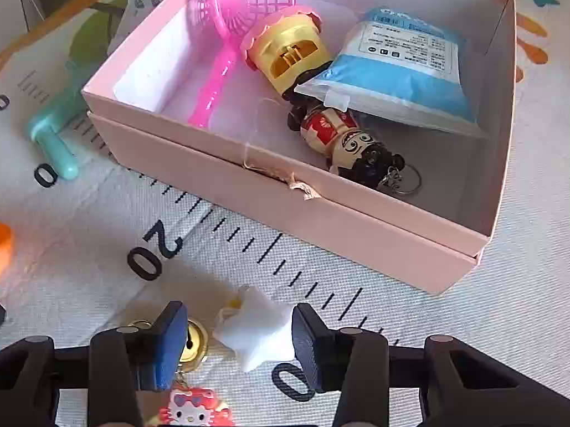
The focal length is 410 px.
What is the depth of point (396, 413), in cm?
16.9
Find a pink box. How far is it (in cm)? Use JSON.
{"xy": [287, 194], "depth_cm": 17.6}
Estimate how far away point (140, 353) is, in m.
0.098
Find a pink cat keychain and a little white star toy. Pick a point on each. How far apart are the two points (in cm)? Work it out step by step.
Pink cat keychain: pixel (196, 410), depth: about 16.4 cm
Little white star toy: pixel (260, 330), depth: about 18.0 cm
Gap across the image: about 4.3 cm
Depth gap = 18.0 - 16.4 = 1.6 cm
Distance = sqrt(gap across the image^2 + depth gap^2) = sqrt(4.3^2 + 1.6^2) = 4.6 cm
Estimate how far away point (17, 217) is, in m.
0.241
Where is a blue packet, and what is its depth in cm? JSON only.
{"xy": [398, 72], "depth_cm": 19.0}
